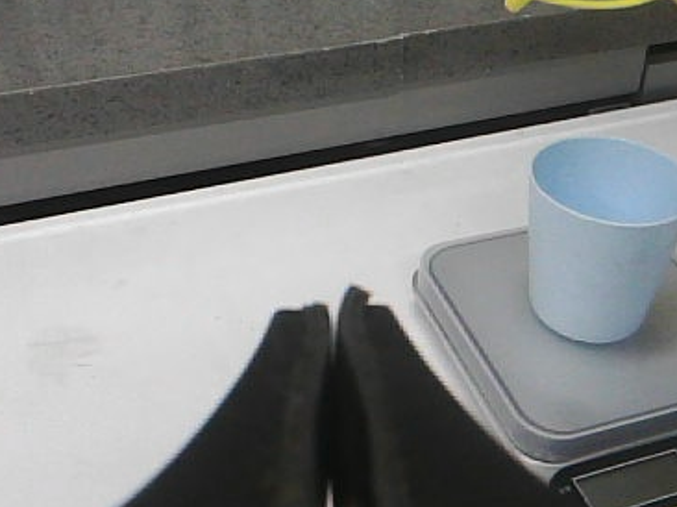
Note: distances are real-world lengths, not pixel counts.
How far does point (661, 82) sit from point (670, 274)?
288 millimetres

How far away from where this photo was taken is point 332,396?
11.3 centimetres

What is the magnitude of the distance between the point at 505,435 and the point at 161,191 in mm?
311

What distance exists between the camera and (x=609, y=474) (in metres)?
0.419

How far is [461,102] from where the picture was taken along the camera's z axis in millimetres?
677

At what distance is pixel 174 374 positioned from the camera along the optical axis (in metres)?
0.494

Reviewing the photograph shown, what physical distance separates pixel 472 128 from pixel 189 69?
0.779ft

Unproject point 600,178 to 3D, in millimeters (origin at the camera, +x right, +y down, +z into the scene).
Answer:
(134, -39, 465)

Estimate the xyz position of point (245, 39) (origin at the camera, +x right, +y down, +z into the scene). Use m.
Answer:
(-0.063, -0.144, 0.601)

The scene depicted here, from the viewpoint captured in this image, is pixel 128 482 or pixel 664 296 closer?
pixel 128 482

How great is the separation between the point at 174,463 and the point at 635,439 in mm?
387

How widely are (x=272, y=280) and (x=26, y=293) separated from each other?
0.146m

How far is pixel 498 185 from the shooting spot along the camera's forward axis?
0.636m

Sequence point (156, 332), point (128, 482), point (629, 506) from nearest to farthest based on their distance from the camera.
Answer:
point (629, 506), point (128, 482), point (156, 332)

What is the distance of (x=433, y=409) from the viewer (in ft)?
0.304

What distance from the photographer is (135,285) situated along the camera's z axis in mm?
550

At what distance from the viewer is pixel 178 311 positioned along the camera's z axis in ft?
1.749

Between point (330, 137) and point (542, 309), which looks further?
point (330, 137)

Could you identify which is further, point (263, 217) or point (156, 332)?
point (263, 217)

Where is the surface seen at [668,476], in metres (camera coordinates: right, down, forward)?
(0.146, 0.098, 0.419)

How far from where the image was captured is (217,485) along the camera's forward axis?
0.077m

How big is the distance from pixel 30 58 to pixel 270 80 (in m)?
0.156

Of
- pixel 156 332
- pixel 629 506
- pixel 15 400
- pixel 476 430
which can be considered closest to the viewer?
pixel 476 430
